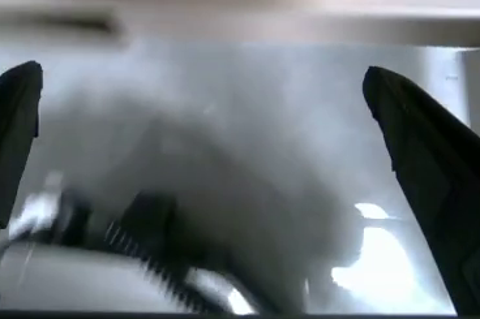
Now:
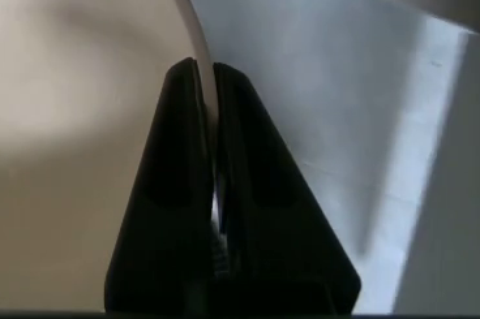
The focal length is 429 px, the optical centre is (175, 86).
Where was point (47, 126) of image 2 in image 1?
out of view
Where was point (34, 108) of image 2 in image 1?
out of view
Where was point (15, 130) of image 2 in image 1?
out of view
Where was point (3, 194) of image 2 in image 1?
out of view
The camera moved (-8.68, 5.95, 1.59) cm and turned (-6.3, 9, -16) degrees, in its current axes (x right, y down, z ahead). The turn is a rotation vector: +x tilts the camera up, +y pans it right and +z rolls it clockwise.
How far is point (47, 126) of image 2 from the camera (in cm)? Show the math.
In image 1: out of view, so can't triangulate
Depth ≈ 18.2 cm
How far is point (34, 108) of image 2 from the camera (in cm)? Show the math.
In image 1: out of view, so can't triangulate
Depth ≈ 18.2 cm
